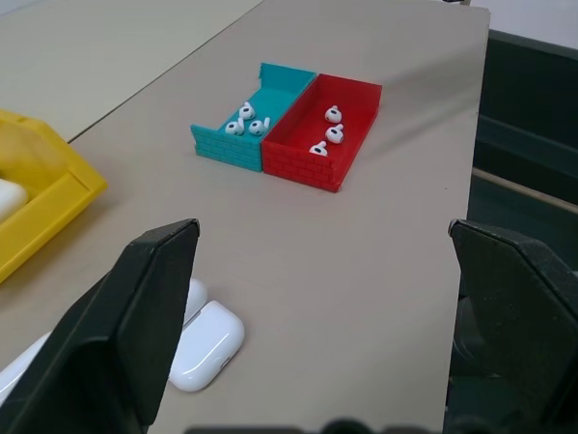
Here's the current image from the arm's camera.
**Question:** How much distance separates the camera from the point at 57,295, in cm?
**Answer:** Approximately 25.2 centimeters.

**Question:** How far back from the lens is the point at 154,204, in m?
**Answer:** Around 0.309 meters.

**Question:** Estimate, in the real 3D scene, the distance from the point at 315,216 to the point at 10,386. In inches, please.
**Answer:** Roughly 8.3 inches in a straight line.

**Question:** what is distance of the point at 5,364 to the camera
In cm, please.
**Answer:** Roughly 21.9 centimeters.

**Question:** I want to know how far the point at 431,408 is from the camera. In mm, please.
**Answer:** Approximately 195 millimeters.

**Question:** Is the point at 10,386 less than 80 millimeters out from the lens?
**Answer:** no

